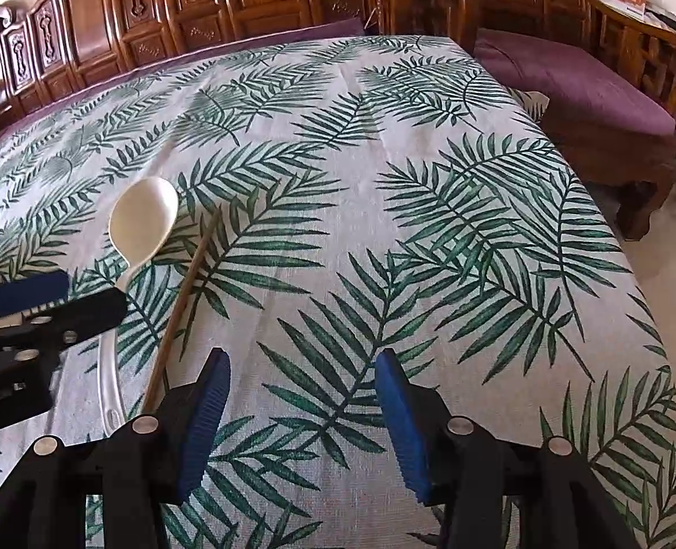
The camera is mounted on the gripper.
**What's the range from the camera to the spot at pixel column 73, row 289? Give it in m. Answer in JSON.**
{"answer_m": 0.190}

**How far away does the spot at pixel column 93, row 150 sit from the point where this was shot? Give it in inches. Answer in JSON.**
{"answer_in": 12.6}

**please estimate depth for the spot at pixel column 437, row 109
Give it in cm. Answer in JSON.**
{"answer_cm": 28.6}

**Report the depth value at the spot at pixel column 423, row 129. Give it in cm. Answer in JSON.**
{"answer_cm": 26.5}

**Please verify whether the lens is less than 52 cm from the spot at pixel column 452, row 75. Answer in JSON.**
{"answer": true}

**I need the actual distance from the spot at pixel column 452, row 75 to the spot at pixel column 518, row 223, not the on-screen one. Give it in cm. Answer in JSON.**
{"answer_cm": 24.1}

